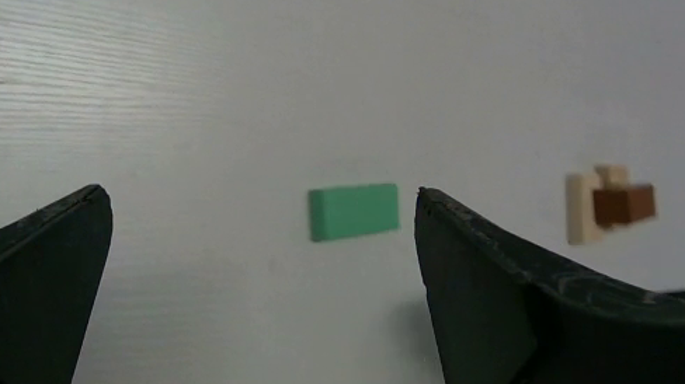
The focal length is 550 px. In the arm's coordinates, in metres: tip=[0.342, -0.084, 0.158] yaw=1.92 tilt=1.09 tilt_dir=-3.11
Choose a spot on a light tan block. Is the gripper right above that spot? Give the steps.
Light tan block: pixel (586, 230)
Spot straight below the gripper: (116, 200)
Offset right in the picture ≈ 0.397 m
Offset up in the picture ≈ -0.023 m
Picture right, in the arm's axes = (cos(yaw), sin(yaw)) = (cos(1.92), sin(1.92)) = (-0.342, 0.940)
Picture up, in the arm's axes = (-sin(yaw), cos(yaw)) = (-0.940, -0.342)
Move = offset right × picture right + offset up × picture up = 0.397 × (-0.342, 0.940) + (-0.023) × (-0.940, -0.342) = (-0.114, 0.381) m
New position = tip + move = (0.342, -0.084) + (-0.114, 0.381) = (0.228, 0.297) m
Distance to move = √((-0.114)² + 0.381²) = 0.398 m
Lined up (within 0.02 m)? 0.398 ≥ 0.02, so no
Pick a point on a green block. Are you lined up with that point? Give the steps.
Green block: pixel (367, 209)
Spot straight below the gripper: (116, 200)
Offset right in the picture ≈ 0.154 m
Offset up in the picture ≈ -0.005 m
Picture right, in the arm's axes = (cos(yaw), sin(yaw)) = (cos(1.92), sin(1.92)) = (-0.342, 0.940)
Picture up, in the arm's axes = (-sin(yaw), cos(yaw)) = (-0.940, -0.342)
Move = offset right × picture right + offset up × picture up = 0.154 × (-0.342, 0.940) + (-0.005) × (-0.940, -0.342) = (-0.048, 0.146) m
New position = tip + move = (0.342, -0.084) + (-0.048, 0.146) = (0.294, 0.062) m
Distance to move = √((-0.048)² + 0.146²) = 0.154 m
Lined up (within 0.02 m)? 0.154 ≥ 0.02, so no
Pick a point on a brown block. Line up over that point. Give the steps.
Brown block: pixel (619, 206)
Spot straight below the gripper: (116, 200)
Offset right in the picture ≈ 0.416 m
Offset up in the picture ≈ -0.003 m
Picture right, in the arm's axes = (cos(yaw), sin(yaw)) = (cos(1.92), sin(1.92)) = (-0.342, 0.940)
Picture up, in the arm's axes = (-sin(yaw), cos(yaw)) = (-0.940, -0.342)
Move = offset right × picture right + offset up × picture up = 0.416 × (-0.342, 0.940) + (-0.003) × (-0.940, -0.342) = (-0.139, 0.392) m
New position = tip + move = (0.342, -0.084) + (-0.139, 0.392) = (0.203, 0.308) m
Distance to move = √((-0.139)² + 0.392²) = 0.416 m
Lined up before moving (within 0.02 m)? 0.416 ≥ 0.02, so no
